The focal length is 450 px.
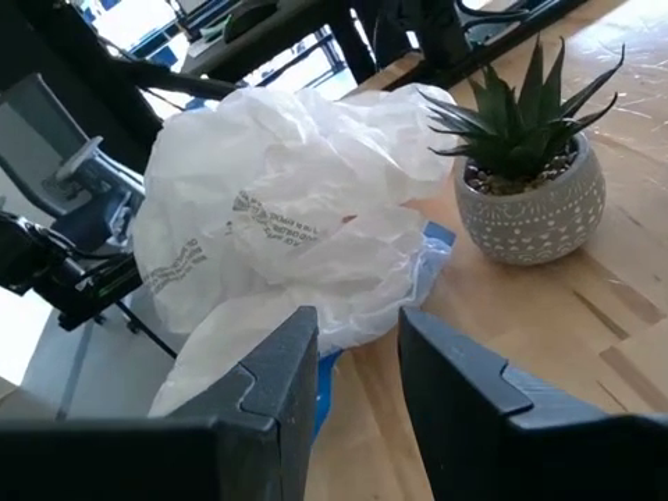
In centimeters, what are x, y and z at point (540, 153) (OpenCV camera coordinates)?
(12.4, -5.8, 27.4)

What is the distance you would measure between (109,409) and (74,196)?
1003mm

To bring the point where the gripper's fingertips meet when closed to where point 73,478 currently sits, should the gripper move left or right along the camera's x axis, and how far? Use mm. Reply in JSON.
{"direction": "left", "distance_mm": 27}

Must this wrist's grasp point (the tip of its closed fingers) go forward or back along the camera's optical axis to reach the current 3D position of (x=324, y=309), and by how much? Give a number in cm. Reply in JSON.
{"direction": "forward", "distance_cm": 20.3}

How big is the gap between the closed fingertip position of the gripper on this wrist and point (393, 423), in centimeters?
20.4

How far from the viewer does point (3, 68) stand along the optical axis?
2.324 metres

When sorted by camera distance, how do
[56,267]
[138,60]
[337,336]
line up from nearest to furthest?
1. [337,336]
2. [138,60]
3. [56,267]

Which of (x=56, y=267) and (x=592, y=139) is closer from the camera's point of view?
(x=592, y=139)

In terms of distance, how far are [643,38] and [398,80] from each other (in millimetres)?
287

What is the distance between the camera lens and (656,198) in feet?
1.014

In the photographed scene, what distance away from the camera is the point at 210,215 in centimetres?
36.2

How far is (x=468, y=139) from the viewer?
0.292 metres

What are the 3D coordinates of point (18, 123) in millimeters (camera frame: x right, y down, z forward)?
(-1389, -561, 1932)

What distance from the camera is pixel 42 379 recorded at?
86.30 inches

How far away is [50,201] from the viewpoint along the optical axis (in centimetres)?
201.3

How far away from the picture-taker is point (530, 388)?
67 mm

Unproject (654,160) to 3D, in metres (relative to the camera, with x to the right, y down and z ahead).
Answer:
(0.233, -0.065, 0.332)

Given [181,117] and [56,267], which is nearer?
[181,117]

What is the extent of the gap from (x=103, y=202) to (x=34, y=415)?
3.332 feet

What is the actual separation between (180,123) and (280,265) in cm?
15.6

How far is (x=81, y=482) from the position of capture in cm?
3.4

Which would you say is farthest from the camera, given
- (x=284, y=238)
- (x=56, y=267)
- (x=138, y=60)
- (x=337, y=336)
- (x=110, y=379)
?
(x=110, y=379)

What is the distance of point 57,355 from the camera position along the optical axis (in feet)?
7.516

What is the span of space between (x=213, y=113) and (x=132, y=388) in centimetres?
166.1

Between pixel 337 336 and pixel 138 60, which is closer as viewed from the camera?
pixel 337 336

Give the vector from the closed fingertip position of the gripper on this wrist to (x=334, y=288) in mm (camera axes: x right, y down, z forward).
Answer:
(-7, 9, 216)

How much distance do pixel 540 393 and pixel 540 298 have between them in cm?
25.6
